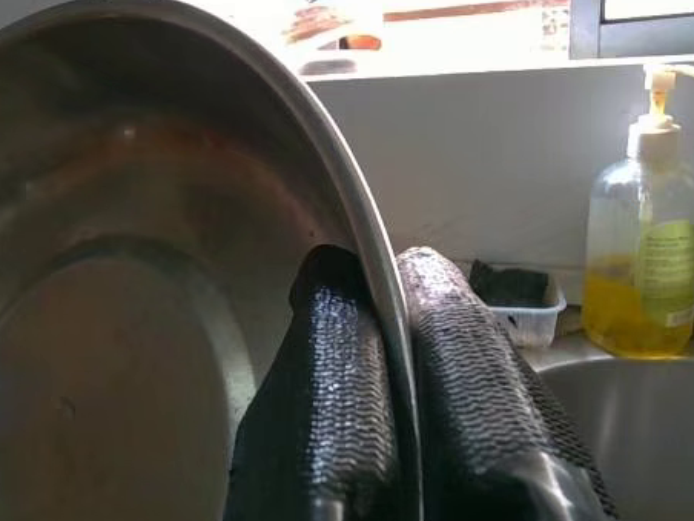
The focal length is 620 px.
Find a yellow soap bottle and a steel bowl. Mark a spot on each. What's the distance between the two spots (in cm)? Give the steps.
Yellow soap bottle: at (644, 228), depth ≈ 40.7 cm
Steel bowl: at (69, 238), depth ≈ 17.1 cm
Offset in the image plane ≈ 28.1 cm
Depth offset = 40.7 - 17.1 = 23.6 cm
Distance = sqrt(offset in the image plane^2 + depth offset^2) = sqrt(28.1^2 + 23.6^2) = 36.7 cm
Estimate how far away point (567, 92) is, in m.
0.464
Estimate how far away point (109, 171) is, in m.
0.168
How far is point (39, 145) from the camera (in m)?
0.170
